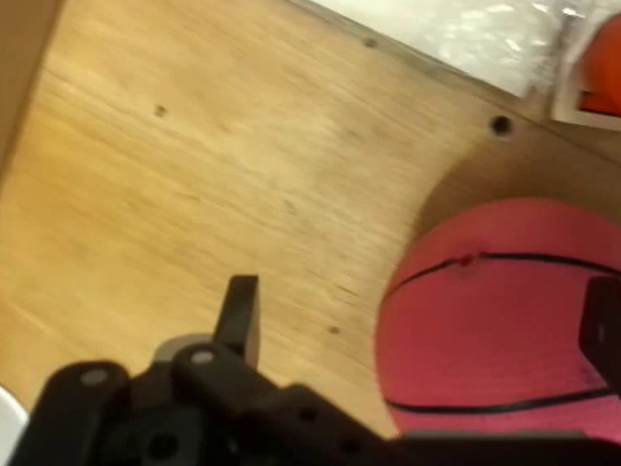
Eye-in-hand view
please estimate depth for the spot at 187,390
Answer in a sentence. The spot at 187,390 is at a depth of 4.3 inches.
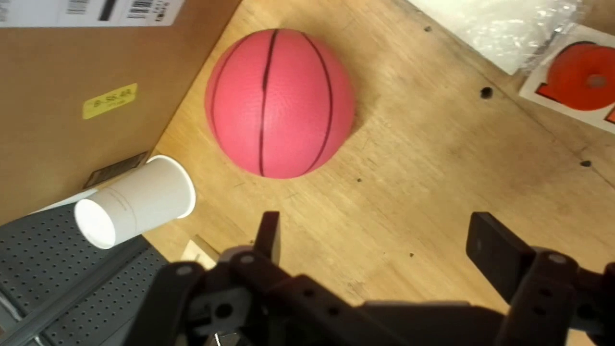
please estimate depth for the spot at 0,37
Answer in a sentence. The spot at 0,37 is at a depth of 7.2 inches.
